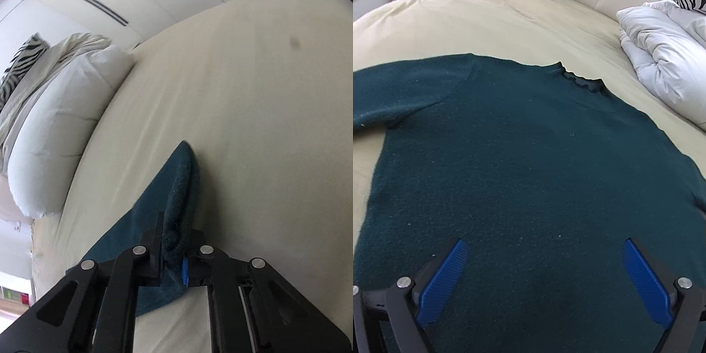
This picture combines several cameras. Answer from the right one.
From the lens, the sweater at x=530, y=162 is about 0.186 metres away.
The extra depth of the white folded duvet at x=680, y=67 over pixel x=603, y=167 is 0.144 metres.
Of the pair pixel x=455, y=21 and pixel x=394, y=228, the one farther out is pixel x=455, y=21.
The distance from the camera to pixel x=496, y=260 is 0.133 metres.
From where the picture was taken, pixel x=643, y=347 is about 0.122 metres away.
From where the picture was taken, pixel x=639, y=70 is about 0.518 metres away.
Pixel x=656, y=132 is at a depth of 0.322 metres.
